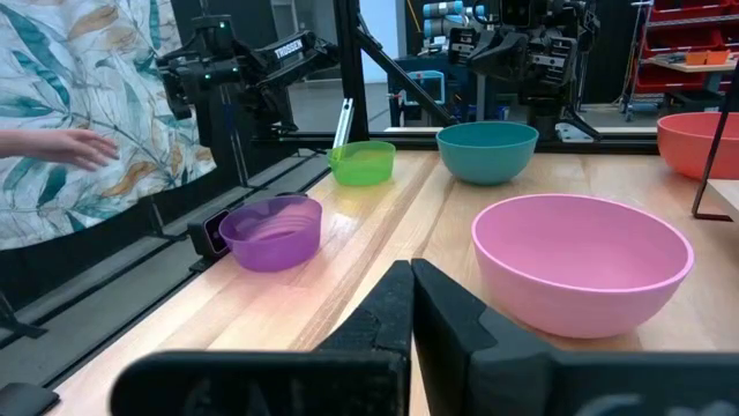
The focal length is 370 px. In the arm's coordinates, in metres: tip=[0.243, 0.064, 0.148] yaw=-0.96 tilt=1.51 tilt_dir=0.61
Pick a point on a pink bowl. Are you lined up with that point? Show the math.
Pink bowl: at (583, 260)
Spot straight below the gripper: below the picture
Gap right in the picture ≈ 0.172 m
Gap up in the picture ≈ 0.199 m
Picture right, in the arm's axes = (cos(yaw), sin(yaw)) = (cos(-0.96), sin(-0.96)) = (0.574, -0.819)
Picture up, in the arm's axes = (-sin(yaw), cos(yaw)) = (0.819, 0.574)
Move = gap right × picture right + gap up × picture up = 0.172 × (0.574, -0.819) + 0.199 × (0.819, 0.574) = (0.262, -0.027) m
Target = tip + move = (0.243, 0.064) + (0.262, -0.027) = (0.505, 0.037) m
Length of the move = √(0.262² + (-0.027)²) = 0.263 m
Lined up (within 0.02 m)? 0.263 ≥ 0.02, so no
